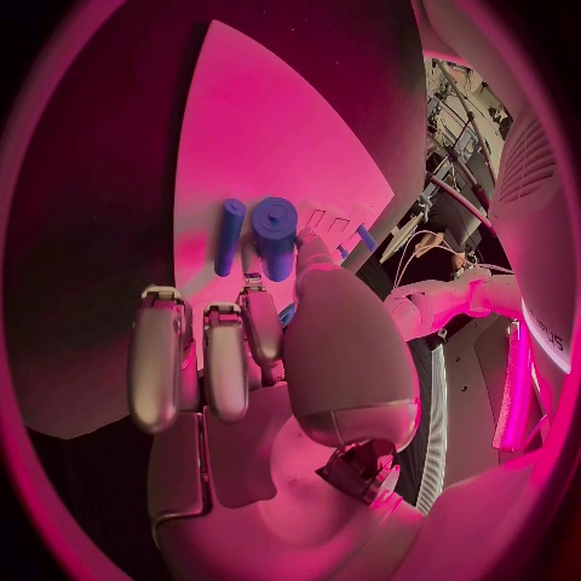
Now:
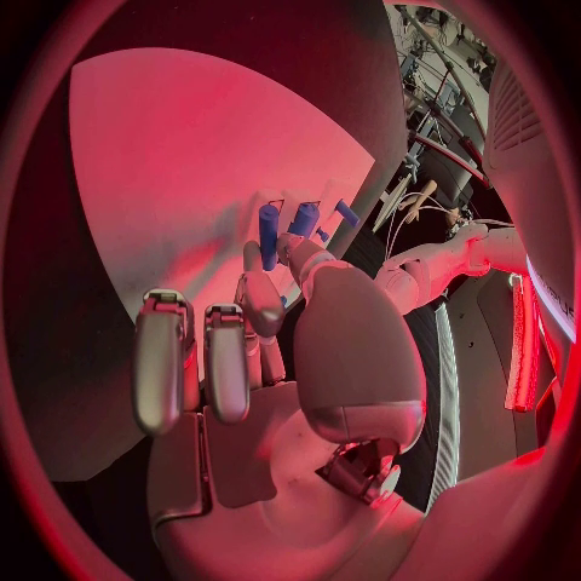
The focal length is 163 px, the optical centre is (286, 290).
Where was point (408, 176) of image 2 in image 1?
[420, 214]
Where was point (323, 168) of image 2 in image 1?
[354, 193]
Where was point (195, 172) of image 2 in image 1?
[269, 165]
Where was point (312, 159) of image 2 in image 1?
[348, 183]
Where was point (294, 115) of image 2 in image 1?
[344, 144]
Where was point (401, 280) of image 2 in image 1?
[406, 308]
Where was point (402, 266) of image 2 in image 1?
[408, 296]
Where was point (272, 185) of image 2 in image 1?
[316, 196]
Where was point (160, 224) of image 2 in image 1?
[231, 197]
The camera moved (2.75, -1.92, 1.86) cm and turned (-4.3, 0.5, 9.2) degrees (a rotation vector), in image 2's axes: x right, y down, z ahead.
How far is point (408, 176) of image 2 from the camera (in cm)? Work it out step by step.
Same point in image 1: (420, 214)
Lens distortion: too large to triangulate
Depth by eye ~ 106.5 cm
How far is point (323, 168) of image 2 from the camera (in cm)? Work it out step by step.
Same point in image 1: (354, 193)
Lens distortion: too large to triangulate
Depth by eye ~ 16.2 cm
